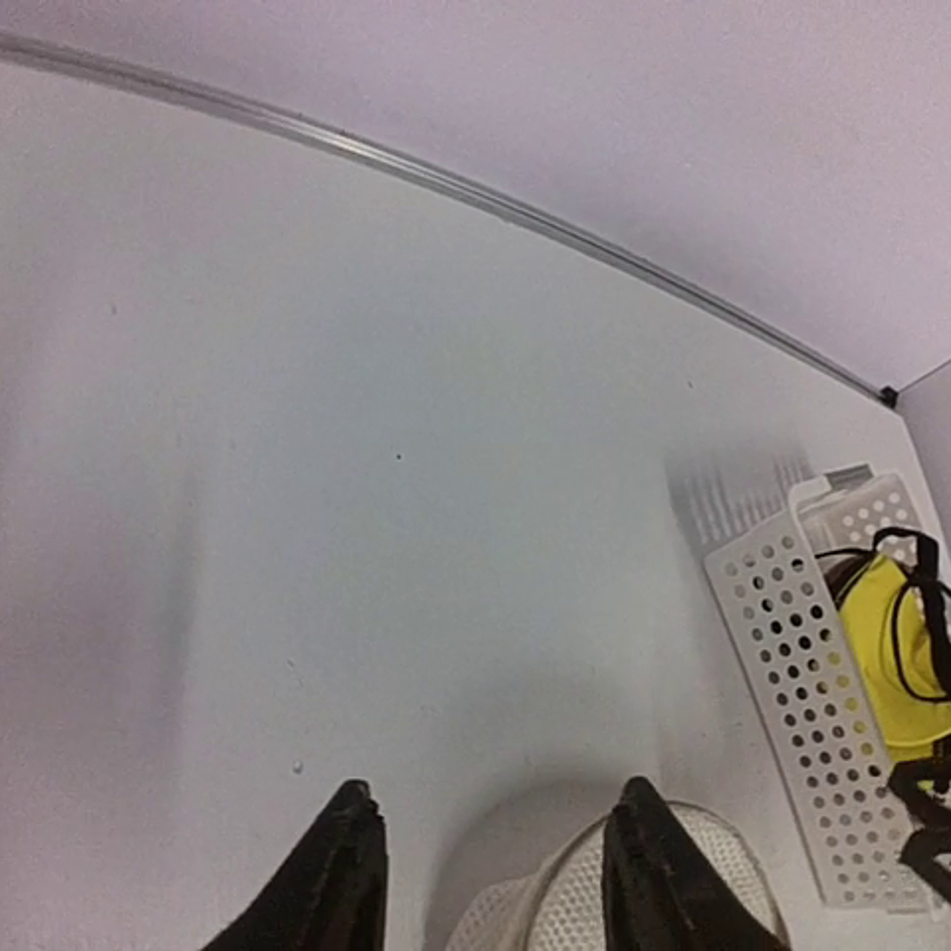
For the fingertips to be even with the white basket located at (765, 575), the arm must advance 25.3 centimeters.
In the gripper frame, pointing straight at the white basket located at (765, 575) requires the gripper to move down.
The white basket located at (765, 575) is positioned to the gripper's right.
